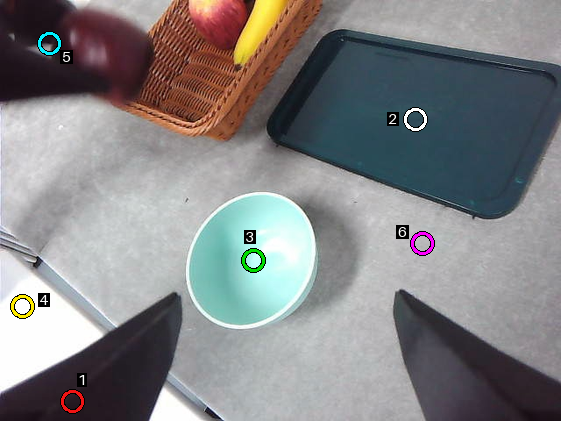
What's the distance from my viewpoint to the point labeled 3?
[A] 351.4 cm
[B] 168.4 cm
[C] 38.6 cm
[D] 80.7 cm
C
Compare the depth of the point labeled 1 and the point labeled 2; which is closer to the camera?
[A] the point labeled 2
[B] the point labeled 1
B
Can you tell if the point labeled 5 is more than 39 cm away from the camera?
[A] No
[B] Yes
A
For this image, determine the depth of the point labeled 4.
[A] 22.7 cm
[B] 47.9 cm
B
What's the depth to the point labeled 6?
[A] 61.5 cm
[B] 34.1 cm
B
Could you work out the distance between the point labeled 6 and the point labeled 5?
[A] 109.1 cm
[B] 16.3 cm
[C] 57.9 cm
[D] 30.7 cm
D
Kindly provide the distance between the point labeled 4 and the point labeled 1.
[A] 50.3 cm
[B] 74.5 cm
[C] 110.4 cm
A
